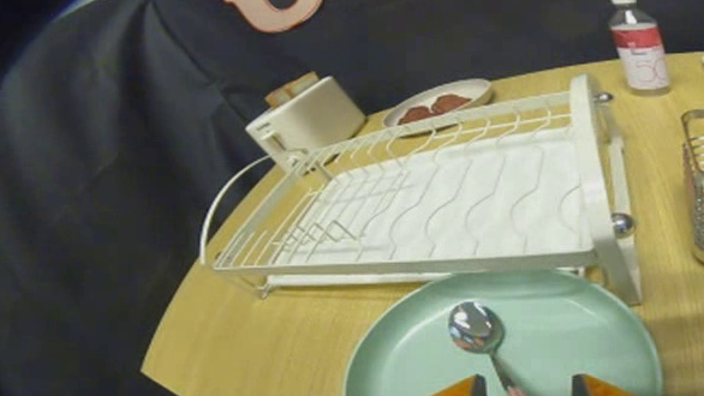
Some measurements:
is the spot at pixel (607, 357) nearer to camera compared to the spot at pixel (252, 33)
yes

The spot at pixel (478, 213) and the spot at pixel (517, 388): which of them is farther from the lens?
the spot at pixel (478, 213)

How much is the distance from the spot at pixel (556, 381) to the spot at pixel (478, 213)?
around 8.4 inches

